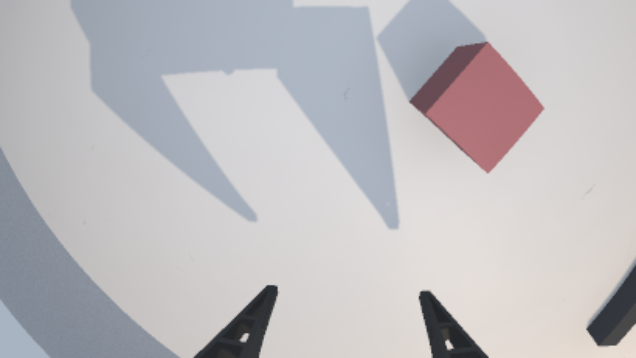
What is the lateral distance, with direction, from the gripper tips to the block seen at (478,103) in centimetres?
right: 4.4 cm
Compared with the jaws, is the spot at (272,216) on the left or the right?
left
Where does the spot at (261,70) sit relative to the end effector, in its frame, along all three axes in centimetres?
left: 3.8 cm, up: 9.5 cm, forward: 2.8 cm
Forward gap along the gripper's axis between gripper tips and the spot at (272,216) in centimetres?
about 2.9 cm
